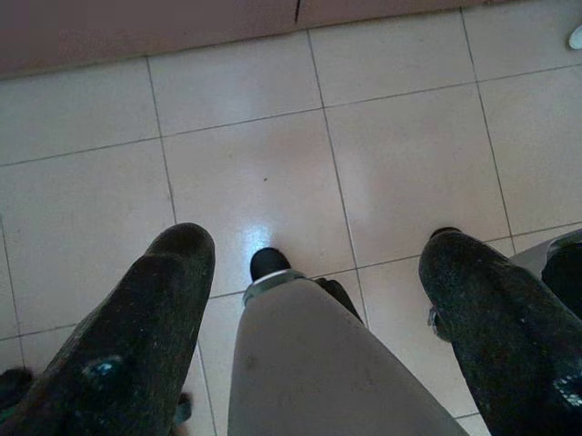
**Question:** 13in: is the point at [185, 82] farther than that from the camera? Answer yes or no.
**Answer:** yes

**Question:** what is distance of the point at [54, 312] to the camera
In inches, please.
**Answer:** 24.1in

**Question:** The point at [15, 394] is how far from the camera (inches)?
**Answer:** 21.1in

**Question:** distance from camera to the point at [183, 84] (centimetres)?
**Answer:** 63.1cm

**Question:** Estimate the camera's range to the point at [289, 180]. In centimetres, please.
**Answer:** 64.2cm

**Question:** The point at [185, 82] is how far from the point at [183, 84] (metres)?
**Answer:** 0.007m

